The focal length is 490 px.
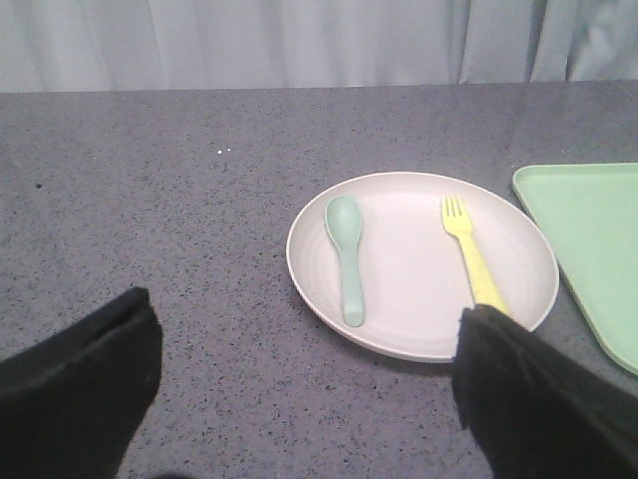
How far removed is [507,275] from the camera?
42.3cm

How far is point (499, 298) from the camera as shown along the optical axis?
39.4cm

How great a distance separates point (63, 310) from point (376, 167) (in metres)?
0.35

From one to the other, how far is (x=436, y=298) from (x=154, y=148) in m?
0.40

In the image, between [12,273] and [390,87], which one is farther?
[390,87]

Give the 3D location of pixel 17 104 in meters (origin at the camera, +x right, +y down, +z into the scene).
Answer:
(-0.441, -0.165, 0.719)

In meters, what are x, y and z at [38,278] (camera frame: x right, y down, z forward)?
(-0.251, 0.055, 0.439)

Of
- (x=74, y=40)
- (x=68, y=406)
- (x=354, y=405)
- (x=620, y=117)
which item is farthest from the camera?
(x=74, y=40)

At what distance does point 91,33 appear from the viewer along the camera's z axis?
27.13 inches

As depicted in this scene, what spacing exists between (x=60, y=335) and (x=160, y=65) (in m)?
0.71

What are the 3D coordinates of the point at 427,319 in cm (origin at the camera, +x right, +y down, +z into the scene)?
(8.6, 8.2, 39.3)

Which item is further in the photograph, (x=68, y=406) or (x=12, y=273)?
(x=12, y=273)

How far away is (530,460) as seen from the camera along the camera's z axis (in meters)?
0.08

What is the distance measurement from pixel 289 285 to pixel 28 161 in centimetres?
38.7

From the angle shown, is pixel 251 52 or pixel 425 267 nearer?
pixel 425 267

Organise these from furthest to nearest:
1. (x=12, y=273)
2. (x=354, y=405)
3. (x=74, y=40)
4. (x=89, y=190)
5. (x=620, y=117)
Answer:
(x=74, y=40) → (x=620, y=117) → (x=89, y=190) → (x=12, y=273) → (x=354, y=405)

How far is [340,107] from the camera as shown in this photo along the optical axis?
69.4cm

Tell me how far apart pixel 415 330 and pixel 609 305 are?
162 mm

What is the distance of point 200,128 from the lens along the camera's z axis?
0.65 meters

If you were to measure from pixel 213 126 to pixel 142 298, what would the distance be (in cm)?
58.4

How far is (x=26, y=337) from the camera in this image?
387 millimetres

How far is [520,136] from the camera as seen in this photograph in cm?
62.1

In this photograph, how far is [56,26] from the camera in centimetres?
68.2
